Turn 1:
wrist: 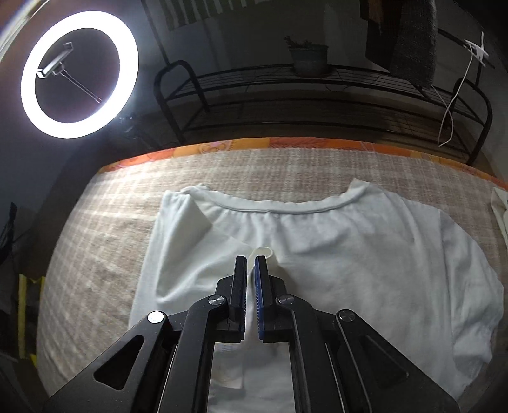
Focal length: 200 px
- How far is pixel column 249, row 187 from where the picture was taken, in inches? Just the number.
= 8.0
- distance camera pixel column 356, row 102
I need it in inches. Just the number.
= 28.5
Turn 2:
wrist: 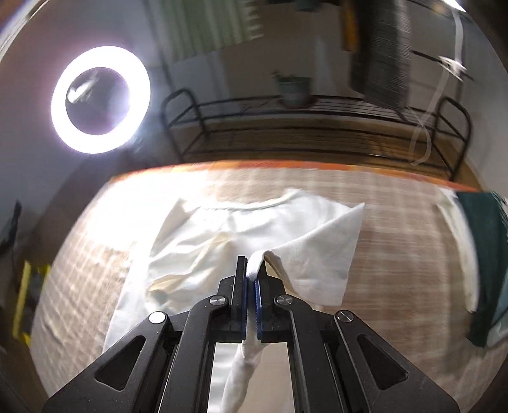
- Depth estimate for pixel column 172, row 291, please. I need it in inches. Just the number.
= 7.1
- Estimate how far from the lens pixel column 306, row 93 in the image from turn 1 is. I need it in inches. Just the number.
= 32.8
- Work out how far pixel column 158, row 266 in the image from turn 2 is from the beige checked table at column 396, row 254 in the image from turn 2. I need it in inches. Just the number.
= 11.1
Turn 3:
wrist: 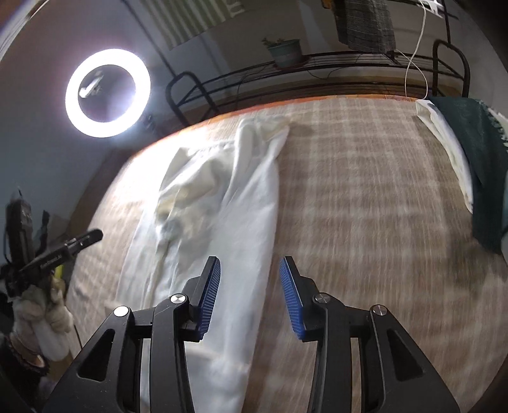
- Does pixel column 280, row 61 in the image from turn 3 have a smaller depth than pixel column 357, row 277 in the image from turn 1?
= no
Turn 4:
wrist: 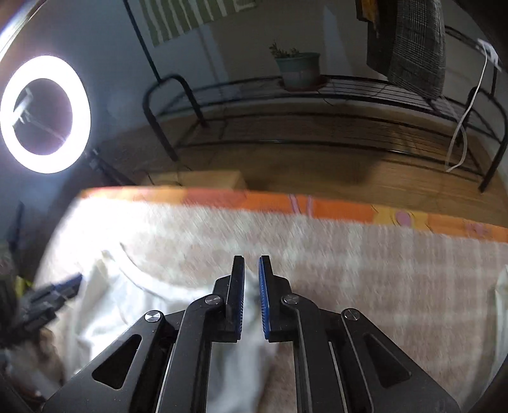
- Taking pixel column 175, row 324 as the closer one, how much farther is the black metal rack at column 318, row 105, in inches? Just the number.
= 29.2
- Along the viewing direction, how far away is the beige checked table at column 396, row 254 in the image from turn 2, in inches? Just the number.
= 6.7
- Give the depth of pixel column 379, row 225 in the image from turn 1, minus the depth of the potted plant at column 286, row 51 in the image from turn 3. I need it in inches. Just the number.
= -17.6
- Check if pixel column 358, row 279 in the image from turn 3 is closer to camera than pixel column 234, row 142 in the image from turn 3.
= yes
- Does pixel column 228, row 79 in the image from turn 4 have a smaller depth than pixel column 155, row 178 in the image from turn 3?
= no
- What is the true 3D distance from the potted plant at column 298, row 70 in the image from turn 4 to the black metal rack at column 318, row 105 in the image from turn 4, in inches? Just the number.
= 15.8
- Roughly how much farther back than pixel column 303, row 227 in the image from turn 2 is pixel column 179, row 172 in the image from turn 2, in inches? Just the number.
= 6.0
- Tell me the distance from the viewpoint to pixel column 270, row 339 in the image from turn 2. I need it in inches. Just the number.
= 2.5
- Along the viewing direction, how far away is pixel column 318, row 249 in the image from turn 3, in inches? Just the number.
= 6.0
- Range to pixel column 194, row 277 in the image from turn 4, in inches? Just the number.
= 5.7
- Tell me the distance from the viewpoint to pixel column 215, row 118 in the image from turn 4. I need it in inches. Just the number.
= 38.6
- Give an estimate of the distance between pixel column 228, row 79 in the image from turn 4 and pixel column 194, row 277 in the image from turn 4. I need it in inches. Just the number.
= 43.2
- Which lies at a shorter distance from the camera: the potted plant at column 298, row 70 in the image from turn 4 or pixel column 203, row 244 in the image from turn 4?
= pixel column 203, row 244 in the image from turn 4
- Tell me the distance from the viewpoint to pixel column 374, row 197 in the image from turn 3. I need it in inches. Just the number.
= 6.0
